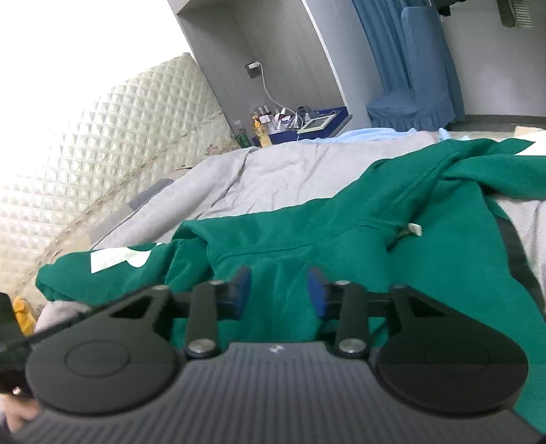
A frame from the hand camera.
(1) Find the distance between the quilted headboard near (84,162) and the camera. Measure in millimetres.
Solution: Approximately 792 millimetres.
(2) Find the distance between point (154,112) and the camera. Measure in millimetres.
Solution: Approximately 991 millimetres.
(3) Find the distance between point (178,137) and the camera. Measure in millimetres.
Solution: Approximately 1100 millimetres.
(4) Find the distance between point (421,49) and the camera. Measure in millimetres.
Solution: Approximately 992 millimetres.
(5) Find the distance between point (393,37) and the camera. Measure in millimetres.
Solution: Approximately 1528 millimetres.
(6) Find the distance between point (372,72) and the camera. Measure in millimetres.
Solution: Approximately 1677 millimetres.
